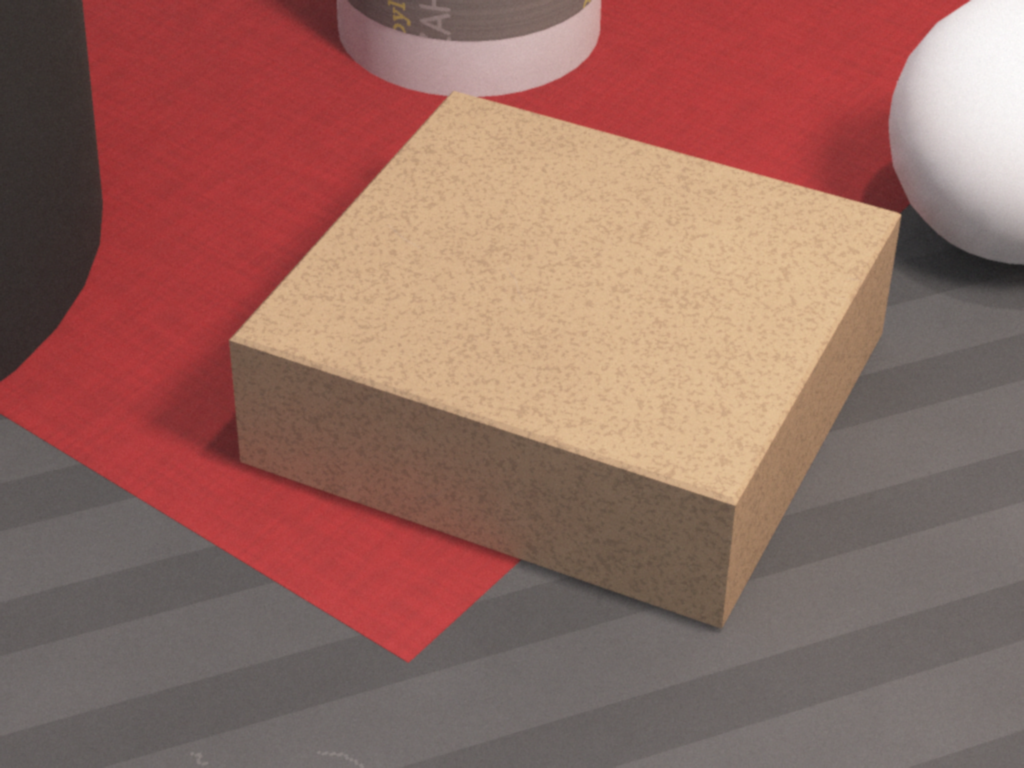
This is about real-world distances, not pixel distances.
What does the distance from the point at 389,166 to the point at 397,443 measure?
0.069m

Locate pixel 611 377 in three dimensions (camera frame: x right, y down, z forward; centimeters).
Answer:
(1.7, -0.1, 38.5)

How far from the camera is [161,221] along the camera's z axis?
18.50 inches

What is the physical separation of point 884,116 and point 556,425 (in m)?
0.165

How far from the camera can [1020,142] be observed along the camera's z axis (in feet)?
1.393

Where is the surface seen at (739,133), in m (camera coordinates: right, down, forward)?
(0.052, -0.057, 0.498)

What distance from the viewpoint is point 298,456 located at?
1.324 feet

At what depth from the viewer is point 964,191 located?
434mm

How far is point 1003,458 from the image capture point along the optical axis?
417 mm

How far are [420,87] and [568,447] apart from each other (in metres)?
0.161

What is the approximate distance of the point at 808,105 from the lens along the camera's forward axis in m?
0.507

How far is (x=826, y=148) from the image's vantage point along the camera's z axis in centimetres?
49.4

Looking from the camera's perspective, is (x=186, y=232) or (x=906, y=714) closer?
(x=906, y=714)

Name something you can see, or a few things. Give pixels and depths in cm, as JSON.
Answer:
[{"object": "box", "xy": [570, 350], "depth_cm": 39.0}]

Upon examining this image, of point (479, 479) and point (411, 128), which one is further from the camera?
point (411, 128)

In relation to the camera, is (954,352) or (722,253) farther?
(954,352)

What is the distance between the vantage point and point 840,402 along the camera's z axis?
42.3cm

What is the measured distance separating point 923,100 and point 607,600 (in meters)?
0.125
